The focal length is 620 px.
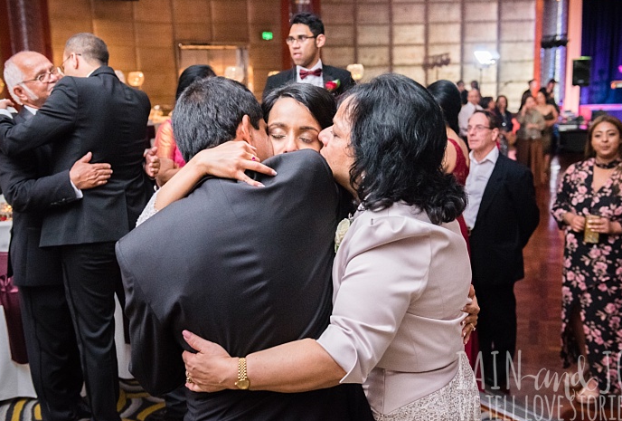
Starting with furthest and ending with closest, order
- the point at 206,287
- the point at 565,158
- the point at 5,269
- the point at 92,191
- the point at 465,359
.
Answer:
1. the point at 565,158
2. the point at 5,269
3. the point at 92,191
4. the point at 465,359
5. the point at 206,287

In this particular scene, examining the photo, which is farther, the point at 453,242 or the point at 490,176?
the point at 490,176

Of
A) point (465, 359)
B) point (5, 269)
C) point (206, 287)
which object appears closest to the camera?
point (206, 287)

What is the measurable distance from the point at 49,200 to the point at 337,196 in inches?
64.4

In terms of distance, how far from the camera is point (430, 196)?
4.24 ft

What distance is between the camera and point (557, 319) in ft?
13.9

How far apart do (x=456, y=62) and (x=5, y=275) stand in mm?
12912

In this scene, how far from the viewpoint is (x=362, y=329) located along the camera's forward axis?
1.18 meters

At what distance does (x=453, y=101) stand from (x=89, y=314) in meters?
1.97

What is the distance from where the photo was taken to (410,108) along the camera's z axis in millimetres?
1283

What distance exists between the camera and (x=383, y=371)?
54.8 inches

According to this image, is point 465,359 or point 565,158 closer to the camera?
point 465,359

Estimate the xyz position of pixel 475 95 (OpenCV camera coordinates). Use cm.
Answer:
(266, -185, 1003)

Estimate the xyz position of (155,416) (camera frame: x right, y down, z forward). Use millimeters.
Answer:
(-759, 1003, 3018)

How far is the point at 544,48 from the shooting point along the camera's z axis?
1391 centimetres

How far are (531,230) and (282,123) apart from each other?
1.94m

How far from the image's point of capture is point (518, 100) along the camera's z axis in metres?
14.8

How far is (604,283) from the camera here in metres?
3.20

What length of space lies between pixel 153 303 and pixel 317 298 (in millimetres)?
324

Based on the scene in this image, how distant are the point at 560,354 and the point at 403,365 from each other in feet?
8.24

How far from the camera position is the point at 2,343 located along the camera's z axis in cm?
313

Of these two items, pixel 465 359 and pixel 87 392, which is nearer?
pixel 465 359

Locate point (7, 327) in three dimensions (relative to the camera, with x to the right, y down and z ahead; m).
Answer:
(-1.49, 0.57, 3.03)
